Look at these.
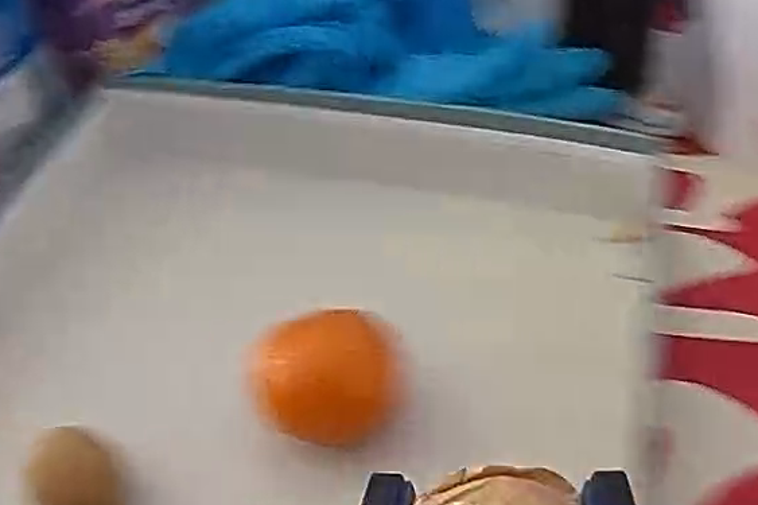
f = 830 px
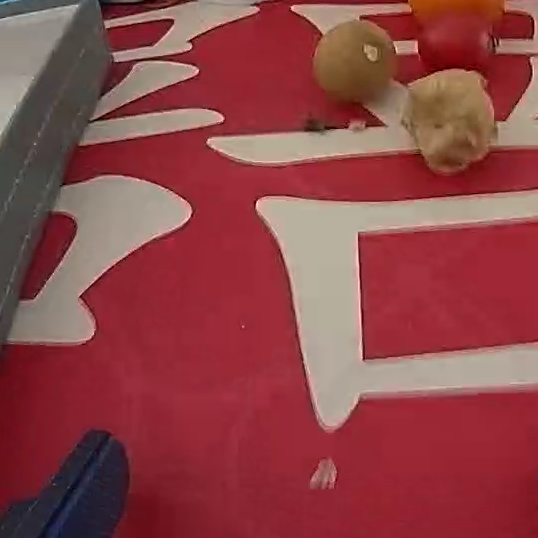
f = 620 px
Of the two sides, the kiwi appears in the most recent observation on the right.
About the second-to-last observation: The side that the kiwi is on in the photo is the left.
